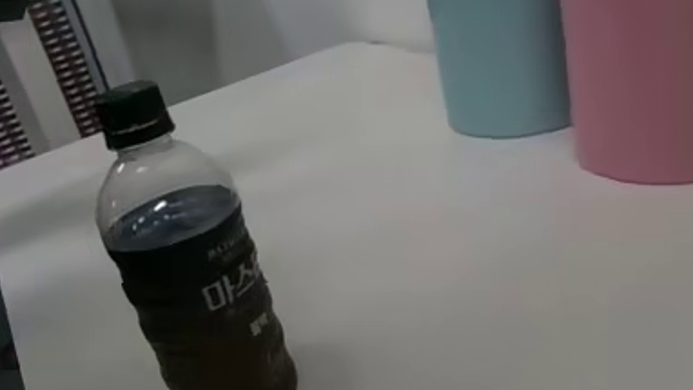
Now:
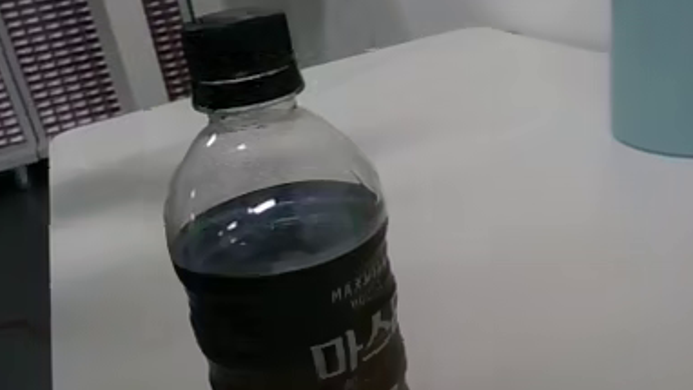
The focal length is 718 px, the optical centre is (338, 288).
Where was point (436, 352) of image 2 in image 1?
[310, 304]
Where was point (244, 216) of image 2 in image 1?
[148, 214]
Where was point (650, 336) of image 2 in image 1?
[459, 271]
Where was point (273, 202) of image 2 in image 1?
[165, 203]
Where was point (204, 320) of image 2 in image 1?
[131, 283]
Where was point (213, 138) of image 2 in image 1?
[122, 166]
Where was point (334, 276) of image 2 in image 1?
[208, 242]
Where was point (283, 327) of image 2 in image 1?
[181, 278]
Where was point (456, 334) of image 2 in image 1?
[325, 290]
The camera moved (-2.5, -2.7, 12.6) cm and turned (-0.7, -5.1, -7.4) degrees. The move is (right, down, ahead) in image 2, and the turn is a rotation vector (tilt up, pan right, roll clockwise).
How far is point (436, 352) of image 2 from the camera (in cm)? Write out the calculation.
In image 1: (310, 304)
Lens distortion: small
With the camera's turn undone = (310, 304) rotated by (0.7, 5.1, 7.4) degrees = (373, 296)
Disparity in x = 373 - 436 = -63 px
Pixels from centre = 373 - 338 = 35 px
Depth = (focal length * move right - pixels from centre * move ahead) / disparity = (718 * (-2.5) - 35 * 12.6) / (-63) = (-1795 - 441) / (-63) = -2236 / (-63) = 35.5 cm
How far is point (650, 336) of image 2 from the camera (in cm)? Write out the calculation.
In image 1: (459, 271)
Lens distortion: small
With the camera's turn undone = (459, 271) rotated by (0.7, 5.1, 7.4) degrees = (528, 282)
Disparity in x = 528 - 650 = -122 px
Pixels from centre = 528 - 338 = 190 px
Depth = (focal length * move right - pixels from centre * move ahead) / disparity = (718 * (-2.5) - 190 * 12.6) / (-122) = (-1795 - 2394) / (-122) = -4189 / (-122) = 34.3 cm
